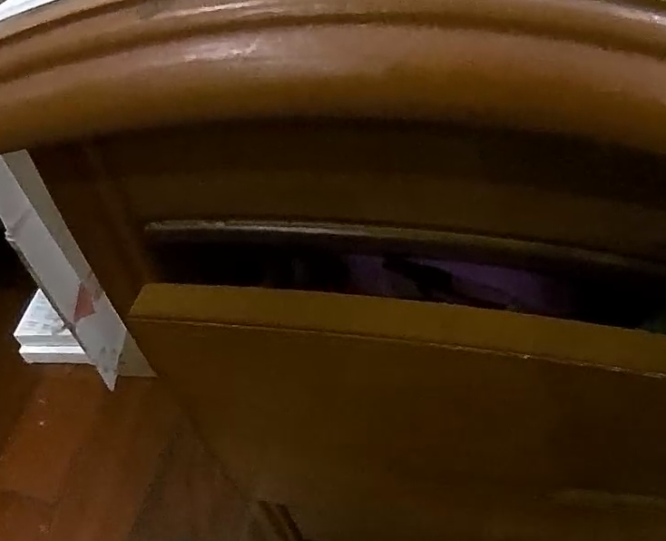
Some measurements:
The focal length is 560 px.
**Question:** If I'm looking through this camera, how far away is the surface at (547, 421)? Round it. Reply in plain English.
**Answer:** 17 centimeters from the camera.

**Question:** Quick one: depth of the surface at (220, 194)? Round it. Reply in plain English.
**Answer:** Roughly 17 centimeters from the viewpoint.

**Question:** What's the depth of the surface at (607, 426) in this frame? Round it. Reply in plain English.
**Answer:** About 16 centimeters.

